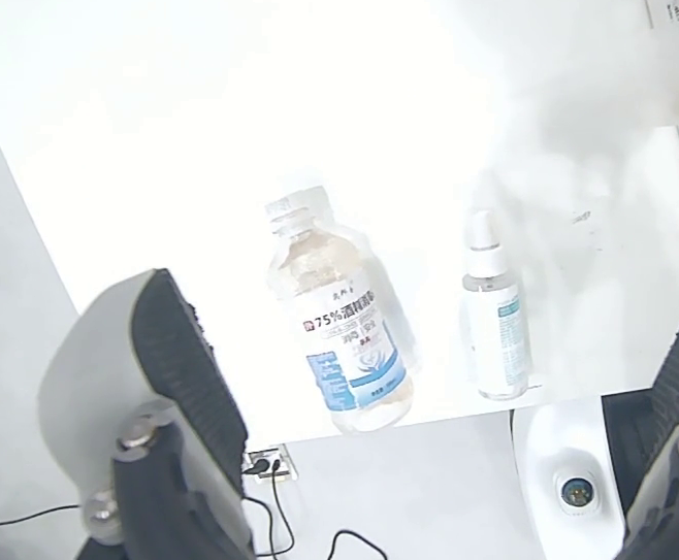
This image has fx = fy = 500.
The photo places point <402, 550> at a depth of 1240 millimetres.
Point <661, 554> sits 61 millimetres from the camera.
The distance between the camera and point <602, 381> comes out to 361 millimetres.
